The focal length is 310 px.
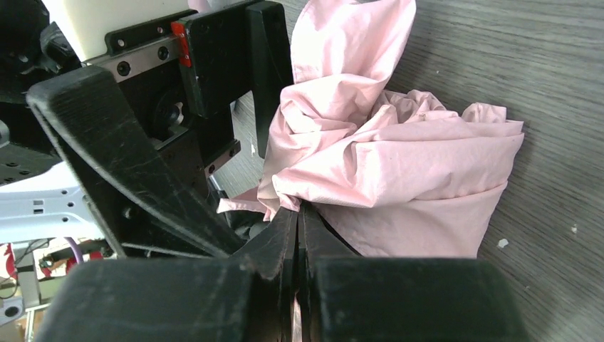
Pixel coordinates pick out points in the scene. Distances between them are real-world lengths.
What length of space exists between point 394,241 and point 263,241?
0.064 meters

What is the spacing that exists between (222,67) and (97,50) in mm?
59

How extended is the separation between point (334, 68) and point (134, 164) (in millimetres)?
93

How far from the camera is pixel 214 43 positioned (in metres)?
0.153

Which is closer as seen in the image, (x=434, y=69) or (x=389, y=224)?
(x=389, y=224)

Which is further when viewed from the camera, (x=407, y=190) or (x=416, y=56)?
(x=416, y=56)

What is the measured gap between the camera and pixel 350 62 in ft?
0.459

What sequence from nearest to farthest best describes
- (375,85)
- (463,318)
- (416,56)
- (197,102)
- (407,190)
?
1. (463,318)
2. (407,190)
3. (375,85)
4. (197,102)
5. (416,56)

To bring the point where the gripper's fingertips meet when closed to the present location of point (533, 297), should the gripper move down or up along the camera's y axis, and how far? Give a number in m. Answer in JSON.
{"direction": "down", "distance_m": 0.041}

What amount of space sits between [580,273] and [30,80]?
27.3cm

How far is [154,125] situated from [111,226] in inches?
2.00

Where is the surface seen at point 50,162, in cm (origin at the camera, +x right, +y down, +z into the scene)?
(-17.3, -0.6, 20.8)

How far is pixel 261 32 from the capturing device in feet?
0.530

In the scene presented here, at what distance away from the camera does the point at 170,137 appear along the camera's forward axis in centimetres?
15.6

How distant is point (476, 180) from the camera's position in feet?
0.432

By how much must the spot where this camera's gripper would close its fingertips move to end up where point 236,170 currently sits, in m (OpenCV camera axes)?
(-0.089, -0.019, 0.269)

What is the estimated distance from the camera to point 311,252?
0.084 m

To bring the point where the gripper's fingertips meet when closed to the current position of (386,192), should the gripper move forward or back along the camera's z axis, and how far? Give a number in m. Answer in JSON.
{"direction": "back", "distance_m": 0.036}

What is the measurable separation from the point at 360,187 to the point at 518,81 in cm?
9.5

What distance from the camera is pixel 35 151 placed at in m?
0.190

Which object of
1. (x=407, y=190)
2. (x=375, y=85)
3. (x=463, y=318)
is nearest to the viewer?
(x=463, y=318)

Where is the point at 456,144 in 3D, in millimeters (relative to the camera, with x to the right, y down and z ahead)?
(61, -11, 123)

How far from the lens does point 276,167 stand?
6.24 inches

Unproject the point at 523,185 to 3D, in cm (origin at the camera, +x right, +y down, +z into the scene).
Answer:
(10.3, 0.6, 14.3)

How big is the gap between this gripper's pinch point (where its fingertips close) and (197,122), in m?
0.079

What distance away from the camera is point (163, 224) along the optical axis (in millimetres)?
139
